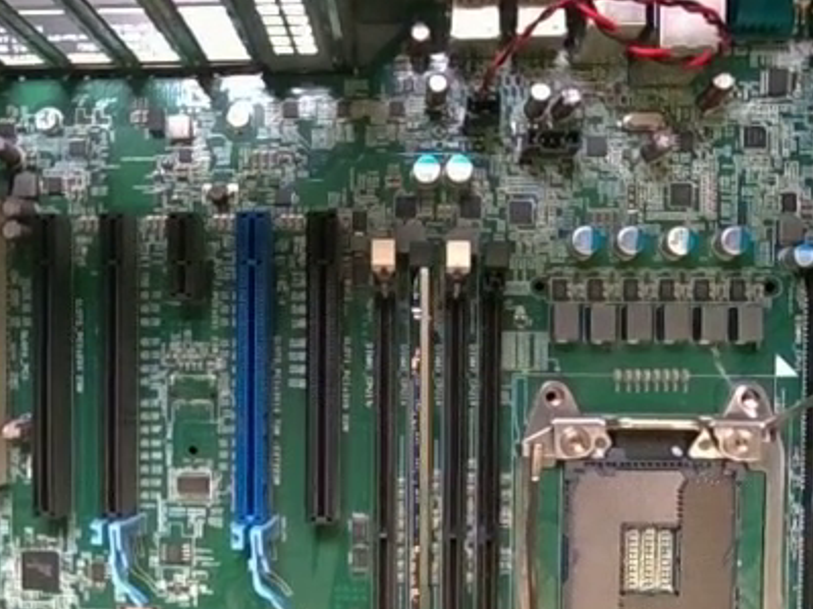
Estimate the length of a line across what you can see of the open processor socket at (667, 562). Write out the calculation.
Actual size ~ 7.7 cm
Edges: (516, 560), (783, 565)
Size in the image = sqrt((783 - 516)**2 + (565 - 560)**2) = 267 px
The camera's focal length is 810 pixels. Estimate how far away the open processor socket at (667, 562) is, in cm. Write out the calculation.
Distance from the camera = focal length * actual size / size in the image = 810 * 7.7 / 267 = 23.4 cm
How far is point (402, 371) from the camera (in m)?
0.24
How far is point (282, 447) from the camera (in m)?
0.24
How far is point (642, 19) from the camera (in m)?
0.20
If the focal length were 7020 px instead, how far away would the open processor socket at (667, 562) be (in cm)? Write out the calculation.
Distance from the camera = focal length * actual size / size in the image = 7020 * 7.7 / 267 = 202.4 cm
